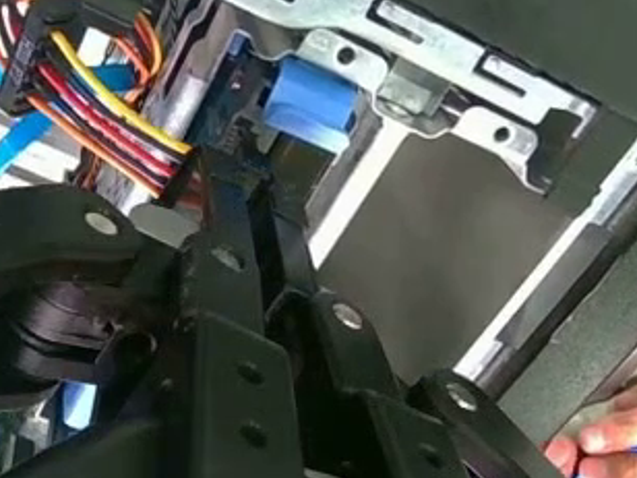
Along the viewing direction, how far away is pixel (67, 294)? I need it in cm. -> 10.2
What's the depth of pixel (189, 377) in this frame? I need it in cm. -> 8.6
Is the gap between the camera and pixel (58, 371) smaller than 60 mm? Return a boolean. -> false
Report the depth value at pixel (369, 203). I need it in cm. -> 31.3
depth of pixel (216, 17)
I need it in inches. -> 6.9
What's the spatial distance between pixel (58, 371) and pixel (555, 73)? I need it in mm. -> 98
